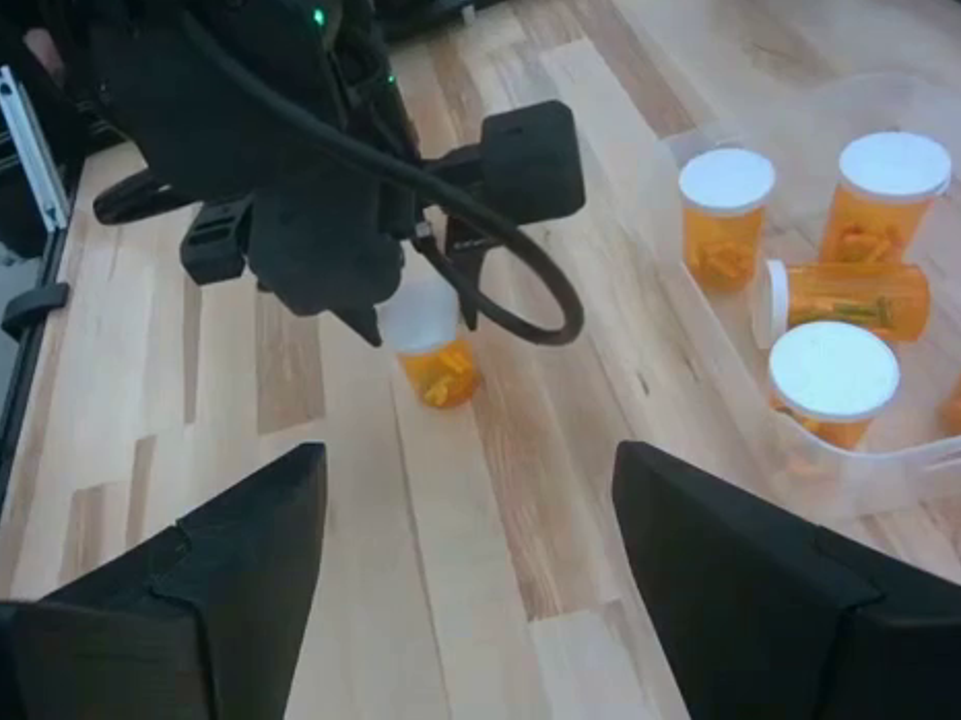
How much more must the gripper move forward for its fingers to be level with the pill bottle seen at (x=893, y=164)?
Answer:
230 mm
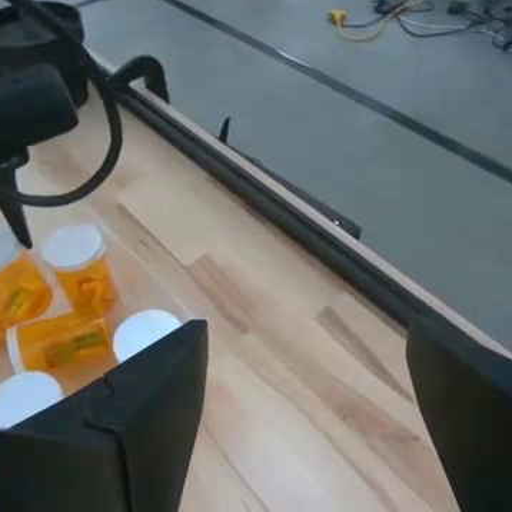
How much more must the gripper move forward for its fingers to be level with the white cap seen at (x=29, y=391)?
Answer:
134 mm
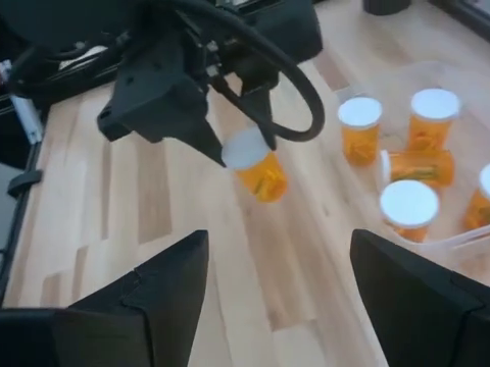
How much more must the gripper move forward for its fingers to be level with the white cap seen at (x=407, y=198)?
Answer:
163 mm
